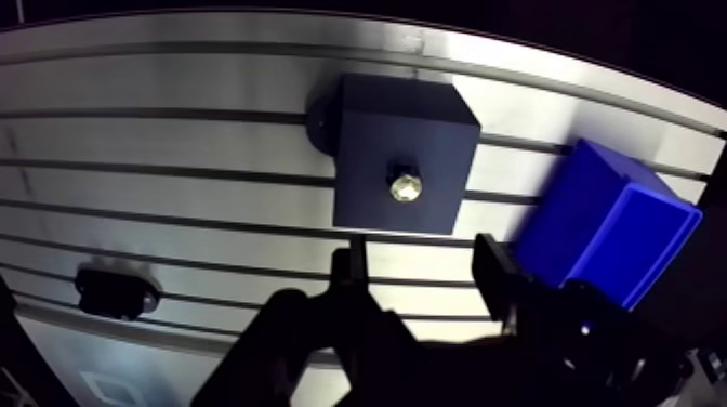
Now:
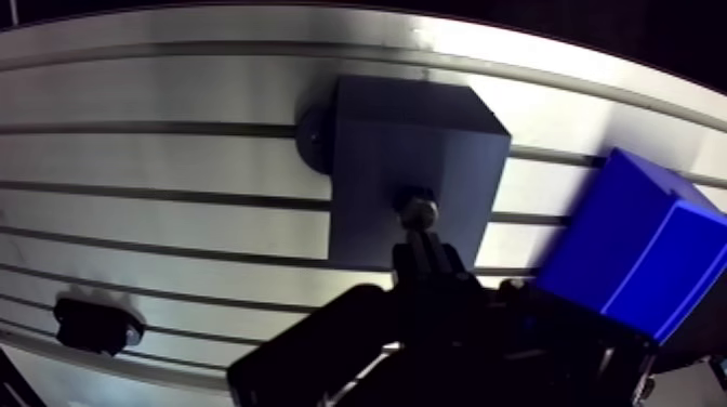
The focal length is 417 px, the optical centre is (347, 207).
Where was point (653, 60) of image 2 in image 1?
[644, 54]
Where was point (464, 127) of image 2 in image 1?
[444, 118]
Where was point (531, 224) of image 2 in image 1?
[505, 202]
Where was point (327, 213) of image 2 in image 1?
[332, 189]
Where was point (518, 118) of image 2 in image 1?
[494, 111]
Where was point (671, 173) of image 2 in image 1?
[635, 162]
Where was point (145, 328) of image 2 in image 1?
[162, 295]
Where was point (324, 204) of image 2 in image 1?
[329, 181]
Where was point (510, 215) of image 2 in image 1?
[487, 194]
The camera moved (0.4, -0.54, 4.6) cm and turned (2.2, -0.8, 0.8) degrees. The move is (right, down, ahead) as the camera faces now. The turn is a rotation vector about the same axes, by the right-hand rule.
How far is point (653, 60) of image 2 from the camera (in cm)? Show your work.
Same point in image 1: (644, 54)
Lens distortion: too large to triangulate
Depth by eye ≈ 104.6 cm
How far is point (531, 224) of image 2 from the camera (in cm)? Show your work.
Same point in image 1: (505, 202)
Lens distortion: too large to triangulate
Depth by eye ≈ 27.5 cm
